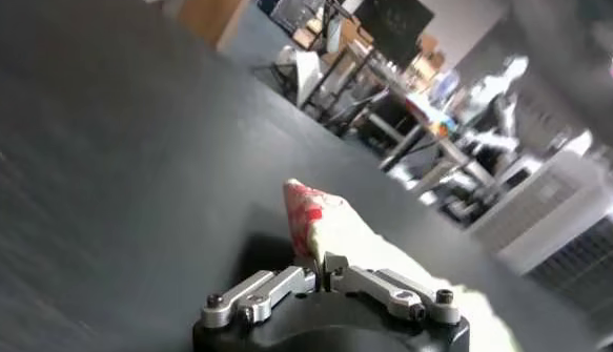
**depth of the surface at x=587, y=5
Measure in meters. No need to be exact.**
Looks like 5.18 m.

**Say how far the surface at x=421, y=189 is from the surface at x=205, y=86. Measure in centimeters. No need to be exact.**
Around 167 cm.

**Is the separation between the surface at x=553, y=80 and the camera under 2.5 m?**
no

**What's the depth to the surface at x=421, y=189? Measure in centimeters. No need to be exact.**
The surface at x=421, y=189 sits about 188 cm away.

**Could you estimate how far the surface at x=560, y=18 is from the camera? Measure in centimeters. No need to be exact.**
Roughly 543 cm from the viewpoint.

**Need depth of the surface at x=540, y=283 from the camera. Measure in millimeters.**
Its depth is about 1312 mm.

